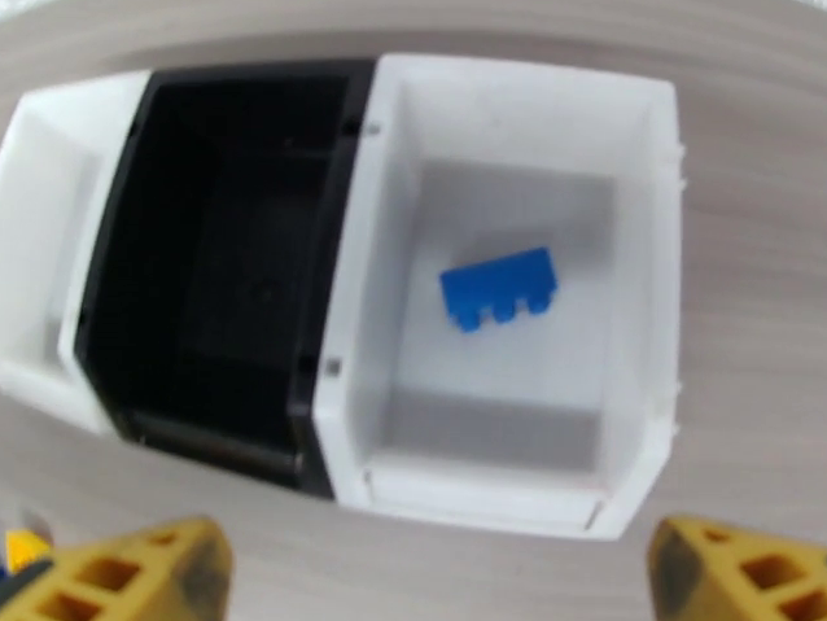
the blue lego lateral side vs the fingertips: right
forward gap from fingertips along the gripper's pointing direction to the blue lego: 14.1 cm
